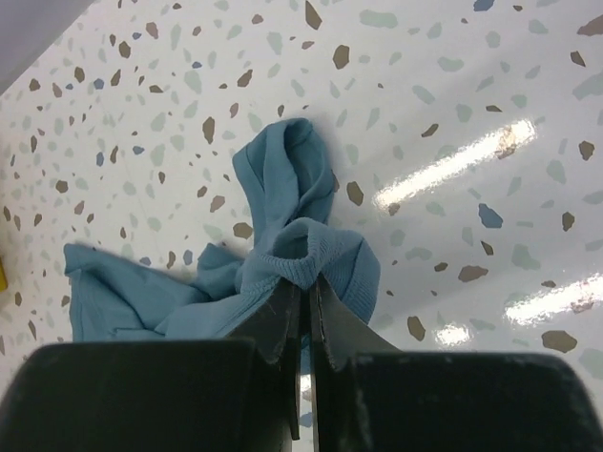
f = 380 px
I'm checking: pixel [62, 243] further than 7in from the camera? Yep.
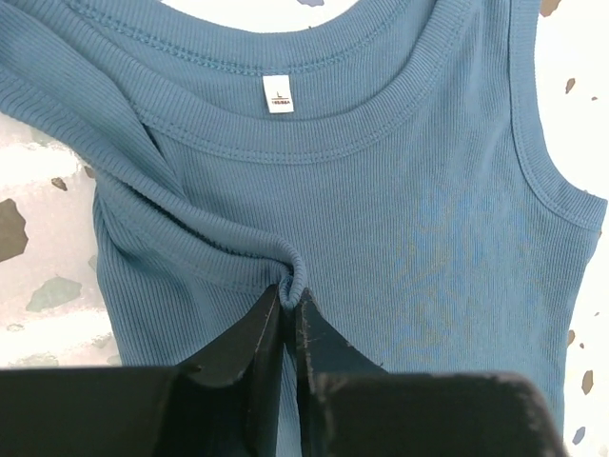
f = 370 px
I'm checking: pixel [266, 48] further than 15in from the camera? Nope.
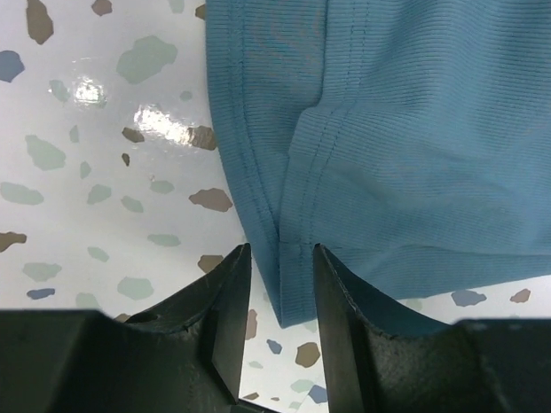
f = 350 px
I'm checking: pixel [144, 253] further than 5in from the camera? Yep.
